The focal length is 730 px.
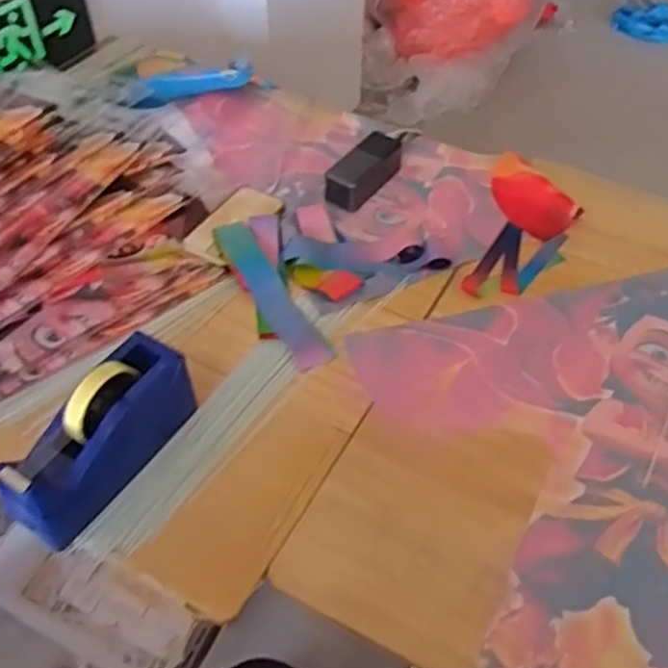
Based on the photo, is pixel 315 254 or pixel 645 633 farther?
pixel 315 254

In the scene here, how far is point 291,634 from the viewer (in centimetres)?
112.9

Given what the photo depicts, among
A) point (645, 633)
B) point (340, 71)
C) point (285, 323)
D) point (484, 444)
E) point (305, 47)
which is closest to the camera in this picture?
point (645, 633)

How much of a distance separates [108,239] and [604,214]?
70.1 centimetres

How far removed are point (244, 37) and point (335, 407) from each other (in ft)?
3.288

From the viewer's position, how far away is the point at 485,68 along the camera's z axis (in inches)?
79.15

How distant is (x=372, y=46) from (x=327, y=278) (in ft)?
4.414

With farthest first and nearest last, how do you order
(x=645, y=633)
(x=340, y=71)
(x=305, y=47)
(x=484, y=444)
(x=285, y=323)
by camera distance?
(x=340, y=71), (x=305, y=47), (x=285, y=323), (x=484, y=444), (x=645, y=633)

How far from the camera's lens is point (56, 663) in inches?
42.72

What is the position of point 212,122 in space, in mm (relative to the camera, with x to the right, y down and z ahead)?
(-188, -326, 1123)

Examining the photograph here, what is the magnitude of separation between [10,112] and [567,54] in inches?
76.65

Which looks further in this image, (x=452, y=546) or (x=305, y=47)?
(x=305, y=47)

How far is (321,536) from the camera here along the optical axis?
2.348 ft

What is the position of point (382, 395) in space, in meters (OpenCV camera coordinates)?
(0.054, 0.068, 0.814)

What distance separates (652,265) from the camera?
0.969 metres

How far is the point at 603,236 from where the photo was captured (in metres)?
1.011

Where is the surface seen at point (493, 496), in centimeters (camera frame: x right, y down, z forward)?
(16.2, 16.5, 74.0)

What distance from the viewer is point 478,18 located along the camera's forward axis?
6.416 feet

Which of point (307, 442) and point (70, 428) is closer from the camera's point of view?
point (70, 428)

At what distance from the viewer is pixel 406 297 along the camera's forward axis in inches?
35.73

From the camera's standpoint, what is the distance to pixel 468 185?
3.429 ft

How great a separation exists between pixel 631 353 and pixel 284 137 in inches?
23.41

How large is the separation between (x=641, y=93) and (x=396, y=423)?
2027 mm
